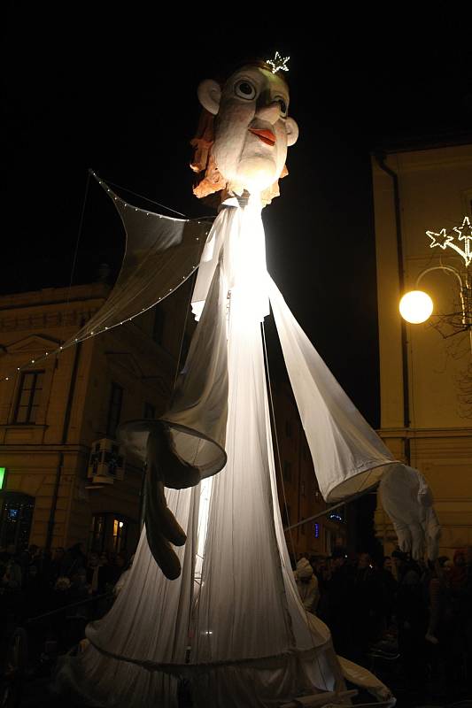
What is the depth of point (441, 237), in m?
8.148
